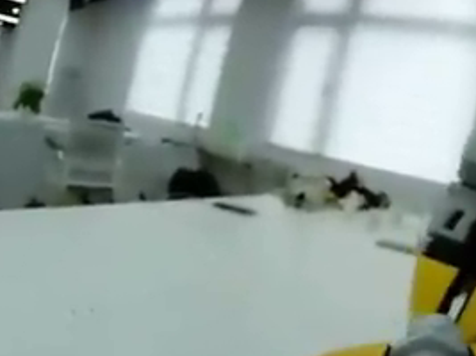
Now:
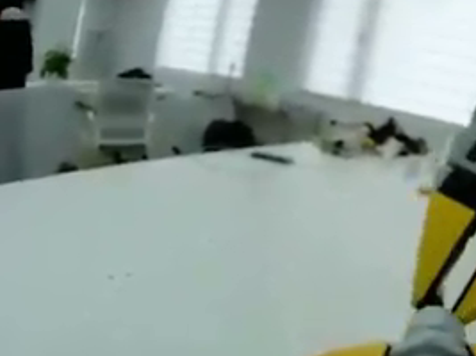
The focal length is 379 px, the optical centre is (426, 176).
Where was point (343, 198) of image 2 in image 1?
[303, 250]
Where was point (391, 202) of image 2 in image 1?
[354, 254]
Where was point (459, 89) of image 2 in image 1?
[420, 143]
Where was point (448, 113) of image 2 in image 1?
[409, 166]
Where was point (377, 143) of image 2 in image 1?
[338, 196]
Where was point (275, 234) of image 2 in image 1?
[236, 282]
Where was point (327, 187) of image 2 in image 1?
[288, 239]
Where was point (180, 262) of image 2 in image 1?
[144, 304]
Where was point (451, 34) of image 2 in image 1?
[414, 89]
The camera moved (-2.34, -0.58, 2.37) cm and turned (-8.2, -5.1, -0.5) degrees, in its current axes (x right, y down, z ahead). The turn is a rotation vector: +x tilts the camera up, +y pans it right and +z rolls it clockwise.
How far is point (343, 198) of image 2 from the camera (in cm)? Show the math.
Match in image 1: (303, 250)
Lens distortion: too large to triangulate
Depth by eye ≈ 112.2 cm
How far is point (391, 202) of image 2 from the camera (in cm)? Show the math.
Match in image 1: (354, 254)
Lens distortion: small
Without the rotation = (354, 254) rotated by (8.2, 5.1, 0.5) degrees = (389, 198)
Shift in y = 198 − 202 = -4 px, too small to triangulate
Depth by eye ≈ 119.5 cm
